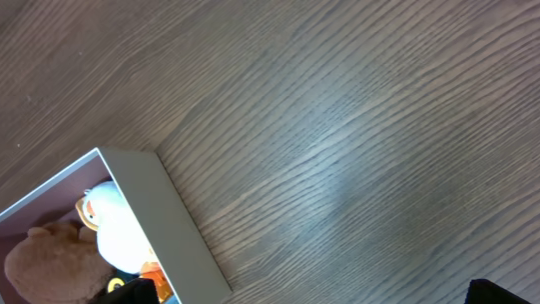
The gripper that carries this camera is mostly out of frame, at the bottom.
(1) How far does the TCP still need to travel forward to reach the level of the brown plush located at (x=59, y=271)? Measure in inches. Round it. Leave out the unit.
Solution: 7
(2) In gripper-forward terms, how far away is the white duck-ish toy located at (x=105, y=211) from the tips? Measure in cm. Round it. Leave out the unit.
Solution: 21
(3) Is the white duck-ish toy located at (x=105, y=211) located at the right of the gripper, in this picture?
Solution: No
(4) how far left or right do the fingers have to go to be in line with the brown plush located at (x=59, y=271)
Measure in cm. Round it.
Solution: left 25
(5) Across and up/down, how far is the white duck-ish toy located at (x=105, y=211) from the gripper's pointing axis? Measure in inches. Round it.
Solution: left 8, down 4
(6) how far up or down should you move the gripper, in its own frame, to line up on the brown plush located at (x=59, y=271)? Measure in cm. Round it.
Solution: down 15
